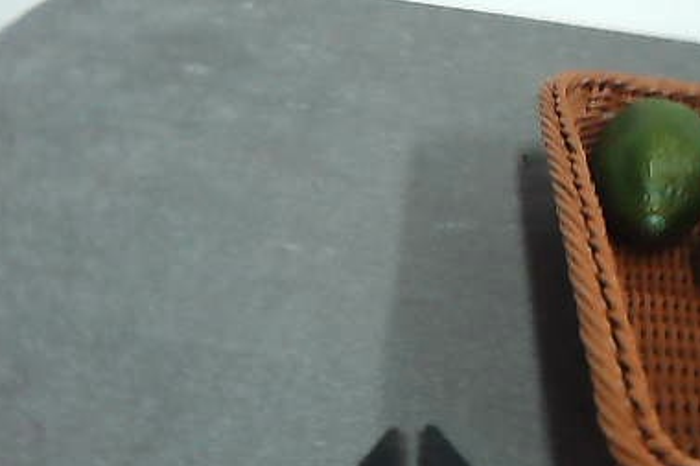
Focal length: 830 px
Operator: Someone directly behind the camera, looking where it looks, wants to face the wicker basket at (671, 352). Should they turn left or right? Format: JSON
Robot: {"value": "right"}
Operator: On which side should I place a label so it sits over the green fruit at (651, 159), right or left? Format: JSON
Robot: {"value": "right"}
